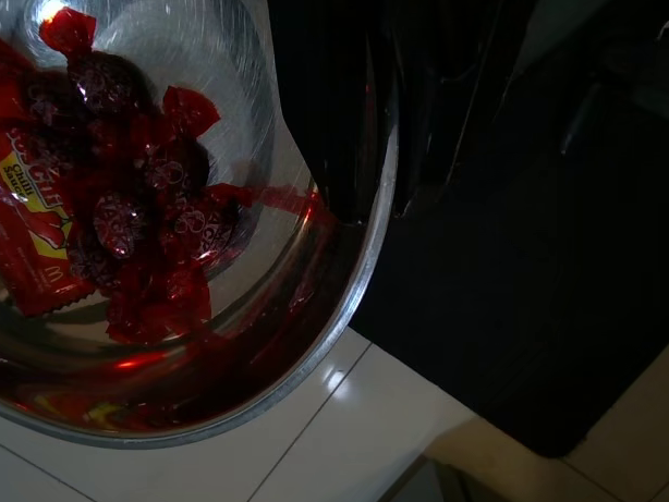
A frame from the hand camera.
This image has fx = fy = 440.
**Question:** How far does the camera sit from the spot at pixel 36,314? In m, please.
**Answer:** 0.160

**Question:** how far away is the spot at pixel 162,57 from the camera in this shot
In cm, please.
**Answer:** 14.2

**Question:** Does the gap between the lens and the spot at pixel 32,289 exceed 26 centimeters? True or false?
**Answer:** false

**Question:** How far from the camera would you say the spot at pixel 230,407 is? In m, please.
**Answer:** 0.118

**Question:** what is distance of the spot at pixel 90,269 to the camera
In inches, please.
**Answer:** 6.3

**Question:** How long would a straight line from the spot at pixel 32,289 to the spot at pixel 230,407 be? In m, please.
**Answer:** 0.094

